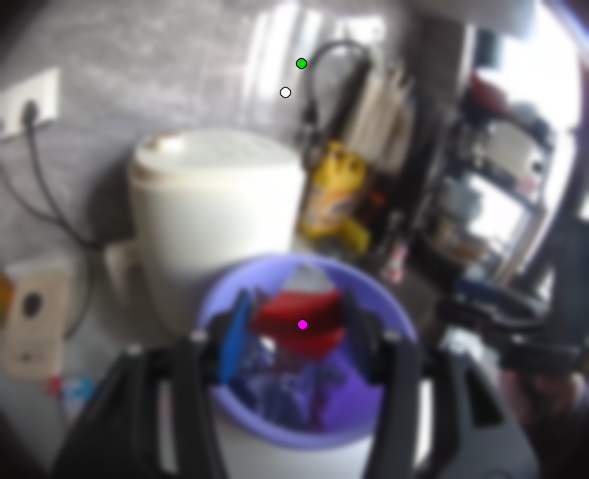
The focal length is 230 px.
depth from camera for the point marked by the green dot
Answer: 35.7 centimetres
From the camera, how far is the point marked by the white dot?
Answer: 38.3 centimetres
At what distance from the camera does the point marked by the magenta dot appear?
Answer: 11.0 centimetres
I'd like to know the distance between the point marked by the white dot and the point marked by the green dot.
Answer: 7.5 centimetres
